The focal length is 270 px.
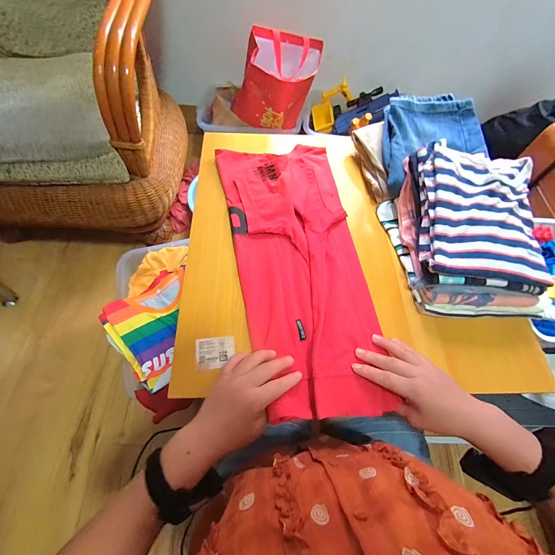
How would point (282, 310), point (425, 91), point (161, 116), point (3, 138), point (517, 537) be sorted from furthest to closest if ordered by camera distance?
point (425, 91), point (161, 116), point (3, 138), point (282, 310), point (517, 537)

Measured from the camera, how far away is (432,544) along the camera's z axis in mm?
194

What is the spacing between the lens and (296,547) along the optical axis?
197 millimetres

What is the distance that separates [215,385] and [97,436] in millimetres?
664

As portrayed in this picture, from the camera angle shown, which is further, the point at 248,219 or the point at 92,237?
the point at 92,237

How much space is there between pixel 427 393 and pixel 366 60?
5.546 ft

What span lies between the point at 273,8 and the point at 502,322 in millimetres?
1547

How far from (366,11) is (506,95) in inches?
29.58

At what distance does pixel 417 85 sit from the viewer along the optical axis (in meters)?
1.508

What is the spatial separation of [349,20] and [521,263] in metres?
1.480

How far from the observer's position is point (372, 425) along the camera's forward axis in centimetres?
46.6

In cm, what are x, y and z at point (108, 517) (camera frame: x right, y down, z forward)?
(-18.7, 26.7, 28.5)

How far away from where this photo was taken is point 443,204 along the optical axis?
0.472 metres

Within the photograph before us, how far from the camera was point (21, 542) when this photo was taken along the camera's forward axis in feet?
2.075

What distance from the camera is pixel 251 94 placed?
987 mm

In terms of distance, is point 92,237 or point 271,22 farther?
point 271,22

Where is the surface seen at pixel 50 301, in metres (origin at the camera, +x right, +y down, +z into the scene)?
(-0.787, 0.087, 0.928)

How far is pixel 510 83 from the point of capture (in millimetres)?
1293

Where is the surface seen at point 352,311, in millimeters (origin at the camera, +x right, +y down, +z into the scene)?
(124, 59, 451)

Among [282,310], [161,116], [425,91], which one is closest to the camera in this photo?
[282,310]

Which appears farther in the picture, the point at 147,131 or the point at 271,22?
the point at 271,22

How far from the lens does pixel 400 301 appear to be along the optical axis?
18.70 inches

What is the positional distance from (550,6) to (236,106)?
3.851ft
